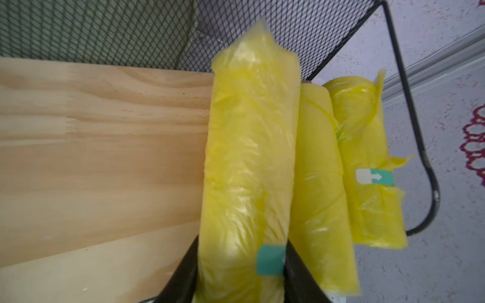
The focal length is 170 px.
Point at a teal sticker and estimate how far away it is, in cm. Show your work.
Location: (374, 177)
Endpoints: (356, 175), (393, 178)
Size in pixels = √((393 − 356)² + (178 − 175)²) = 37 px
True size ≈ 2.7 cm
Depth = focal length × true size ÷ size in pixels = 170 × 2.7 ÷ 37 = 12.4 cm
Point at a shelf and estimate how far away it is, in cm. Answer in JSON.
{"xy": [105, 144], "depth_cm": 11.4}
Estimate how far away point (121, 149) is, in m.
0.117
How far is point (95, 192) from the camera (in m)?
0.106
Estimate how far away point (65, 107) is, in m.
0.111
